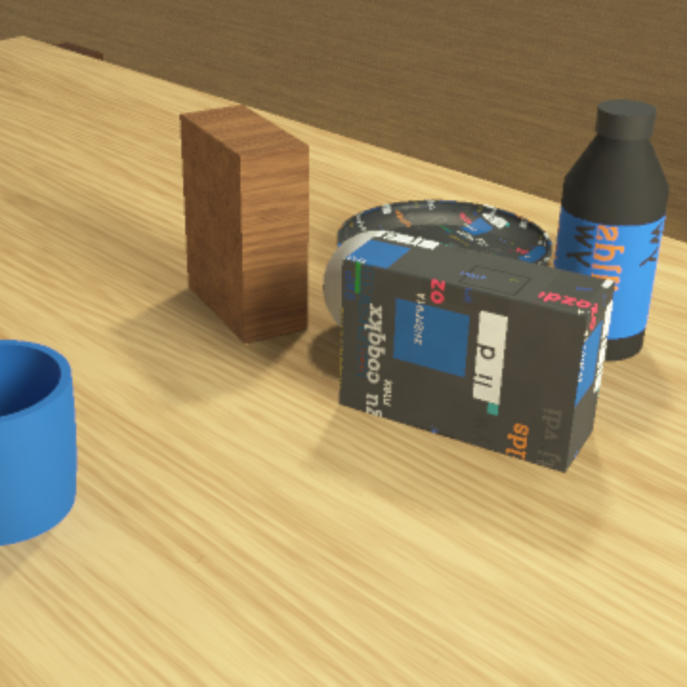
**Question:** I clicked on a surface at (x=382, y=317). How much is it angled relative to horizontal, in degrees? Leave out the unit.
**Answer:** 90

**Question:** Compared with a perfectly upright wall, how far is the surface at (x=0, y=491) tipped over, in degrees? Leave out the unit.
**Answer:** 4

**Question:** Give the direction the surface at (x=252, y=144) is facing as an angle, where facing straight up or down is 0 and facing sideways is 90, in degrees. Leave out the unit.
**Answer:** 1

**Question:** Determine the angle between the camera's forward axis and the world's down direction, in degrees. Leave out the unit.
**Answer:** 61

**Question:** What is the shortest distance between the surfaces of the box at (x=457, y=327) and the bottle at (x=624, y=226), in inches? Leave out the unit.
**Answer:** 2.8

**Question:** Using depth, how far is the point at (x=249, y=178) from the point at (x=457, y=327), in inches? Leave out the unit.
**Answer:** 5.9

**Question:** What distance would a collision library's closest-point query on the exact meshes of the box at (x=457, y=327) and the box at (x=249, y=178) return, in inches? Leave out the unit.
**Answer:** 2.4

